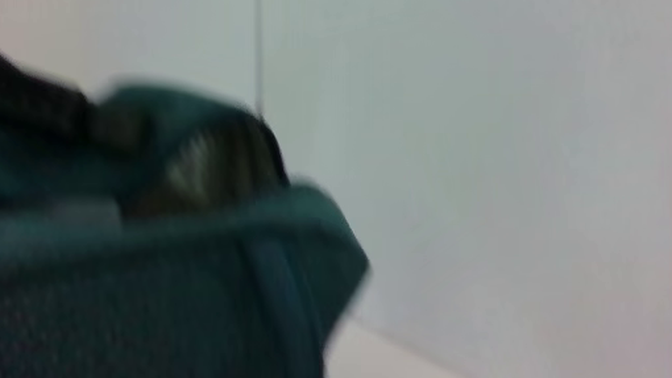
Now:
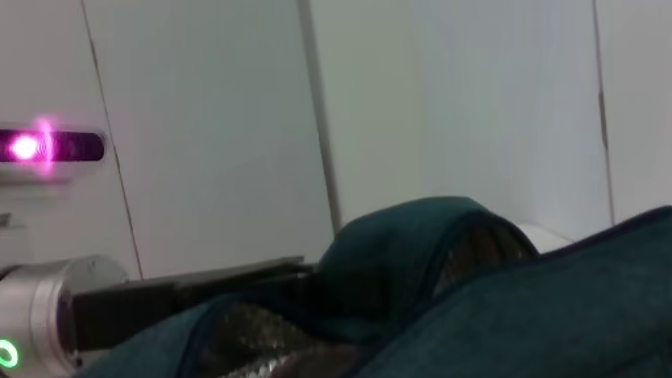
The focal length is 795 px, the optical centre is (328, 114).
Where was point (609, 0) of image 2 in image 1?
out of view
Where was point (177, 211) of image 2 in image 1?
out of view
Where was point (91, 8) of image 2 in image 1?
out of view
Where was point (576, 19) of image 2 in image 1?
[229, 15]
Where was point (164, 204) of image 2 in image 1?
out of view
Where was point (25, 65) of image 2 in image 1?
out of view
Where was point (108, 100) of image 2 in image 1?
out of view
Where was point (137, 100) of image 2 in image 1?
out of view
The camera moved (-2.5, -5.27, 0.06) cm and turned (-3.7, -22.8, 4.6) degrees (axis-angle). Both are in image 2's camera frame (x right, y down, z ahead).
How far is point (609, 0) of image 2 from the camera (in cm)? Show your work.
Match in image 1: out of view, so can't triangulate
Depth ~ 59.4 cm
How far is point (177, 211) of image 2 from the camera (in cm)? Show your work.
Match in image 1: out of view, so can't triangulate
Depth ~ 131.1 cm
